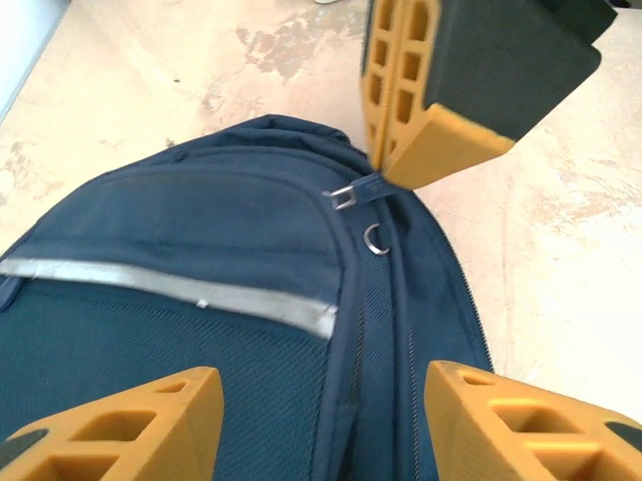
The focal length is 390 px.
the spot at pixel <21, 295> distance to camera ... 20.7 cm
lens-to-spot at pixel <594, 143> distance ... 25.7 cm
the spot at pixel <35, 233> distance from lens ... 23.0 cm
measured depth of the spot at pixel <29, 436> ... 6.3 cm
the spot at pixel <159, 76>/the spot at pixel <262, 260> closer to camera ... The spot at pixel <262, 260>
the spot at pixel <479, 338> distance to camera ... 18.2 cm
